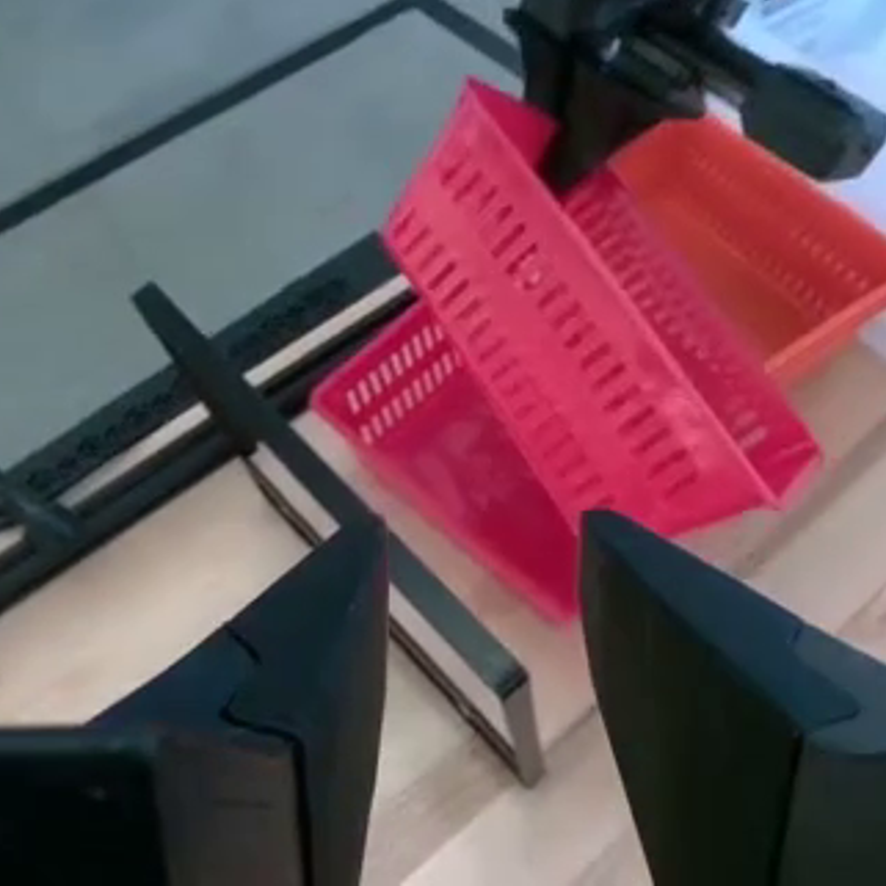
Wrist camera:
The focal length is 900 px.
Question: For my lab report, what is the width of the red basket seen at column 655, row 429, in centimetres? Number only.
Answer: 14.3

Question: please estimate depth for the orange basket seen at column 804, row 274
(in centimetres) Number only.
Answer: 43.9

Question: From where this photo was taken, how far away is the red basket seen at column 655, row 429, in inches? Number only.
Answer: 10.1

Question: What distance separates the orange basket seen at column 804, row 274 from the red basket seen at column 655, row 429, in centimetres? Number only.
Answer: 23.2

